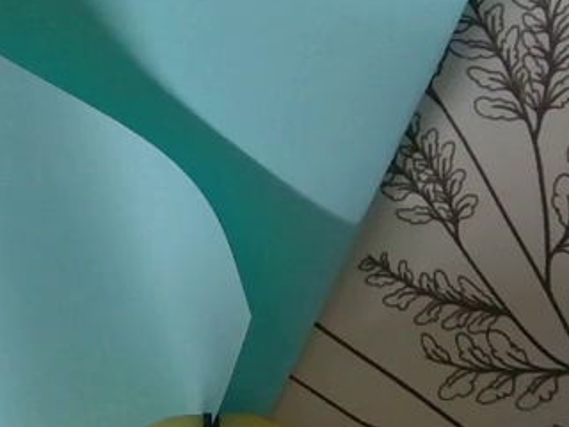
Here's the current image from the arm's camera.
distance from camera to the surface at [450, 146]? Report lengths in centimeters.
8.7 cm
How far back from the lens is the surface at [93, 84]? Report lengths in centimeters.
8.9 cm
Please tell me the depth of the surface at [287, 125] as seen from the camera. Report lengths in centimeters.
8.5 cm
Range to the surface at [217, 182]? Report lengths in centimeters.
8.7 cm
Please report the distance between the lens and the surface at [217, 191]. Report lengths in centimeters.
8.7 cm
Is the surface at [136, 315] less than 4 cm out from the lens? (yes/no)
no
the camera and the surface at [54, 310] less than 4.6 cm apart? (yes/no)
no
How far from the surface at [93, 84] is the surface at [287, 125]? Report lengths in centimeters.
2.7 cm
